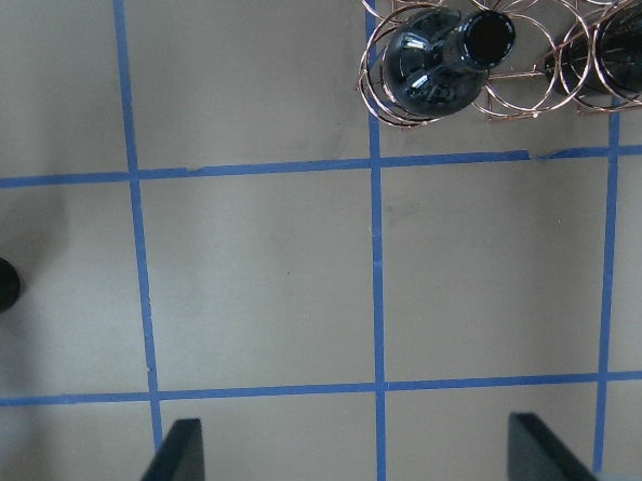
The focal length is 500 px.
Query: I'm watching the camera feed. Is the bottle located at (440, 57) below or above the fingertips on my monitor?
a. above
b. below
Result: a
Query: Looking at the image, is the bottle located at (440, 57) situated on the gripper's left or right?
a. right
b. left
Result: a
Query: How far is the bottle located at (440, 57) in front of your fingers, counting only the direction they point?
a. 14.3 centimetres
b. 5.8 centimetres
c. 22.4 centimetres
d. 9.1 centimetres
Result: a
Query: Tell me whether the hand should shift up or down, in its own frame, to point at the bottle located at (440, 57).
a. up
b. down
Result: a
